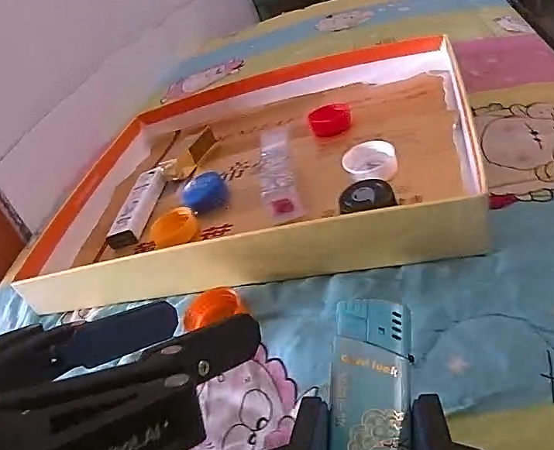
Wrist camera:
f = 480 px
Who's farther from the camera here, the surface at (423, 331) or the surface at (192, 34)? Tell me briefly.
The surface at (192, 34) is farther.
Can you estimate how far the surface at (277, 378) is from the surface at (342, 357), in inches? Tell me briefly.
2.9 inches or so.
How much distance separates the camera from the surface at (199, 304), in inches? Tell me briefly.
Around 9.0 inches.
Range to the surface at (31, 436), in inches? Tell me briefly.
Around 3.6 inches.
